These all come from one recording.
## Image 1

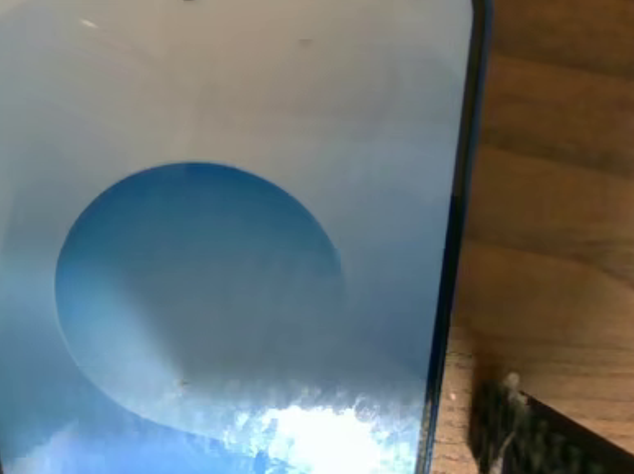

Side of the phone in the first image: left.
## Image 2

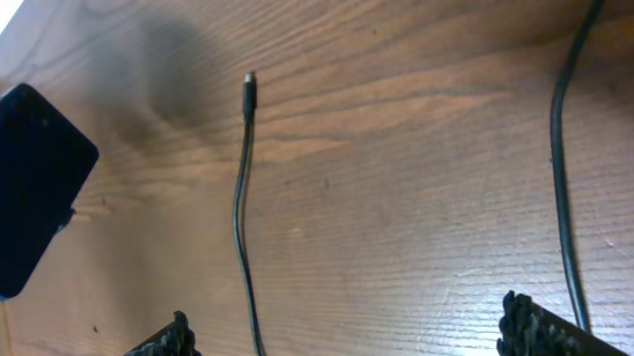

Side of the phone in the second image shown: left.
